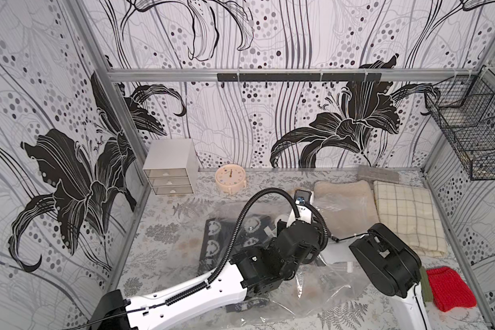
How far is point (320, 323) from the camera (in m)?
0.843
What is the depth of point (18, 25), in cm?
62.7
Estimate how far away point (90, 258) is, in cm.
88.8
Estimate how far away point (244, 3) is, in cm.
79.9
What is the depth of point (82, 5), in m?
0.793
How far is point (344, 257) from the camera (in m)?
0.690
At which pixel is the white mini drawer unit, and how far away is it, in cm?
(170, 165), 108.7 cm
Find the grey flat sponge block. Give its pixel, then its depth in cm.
(368, 173), 117.9 cm
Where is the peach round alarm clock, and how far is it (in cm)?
(229, 178), 117.0 cm
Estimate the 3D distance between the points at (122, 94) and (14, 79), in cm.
39.7
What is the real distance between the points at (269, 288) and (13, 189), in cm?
58.2
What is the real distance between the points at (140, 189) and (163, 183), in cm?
19.6
